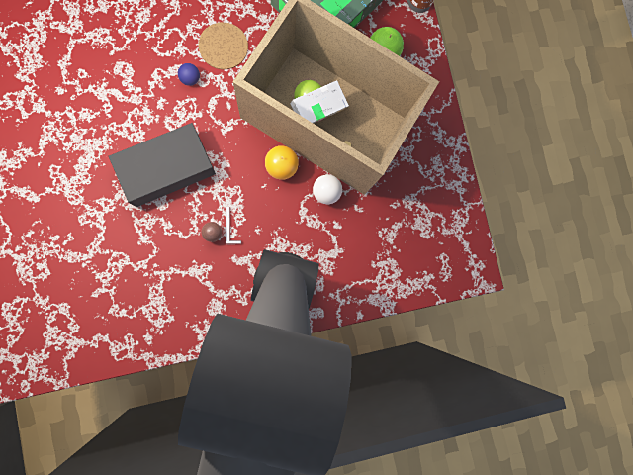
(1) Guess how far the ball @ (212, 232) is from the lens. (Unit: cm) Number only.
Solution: 89.4
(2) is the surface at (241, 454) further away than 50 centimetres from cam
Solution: no
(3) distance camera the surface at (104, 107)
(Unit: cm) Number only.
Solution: 94.1
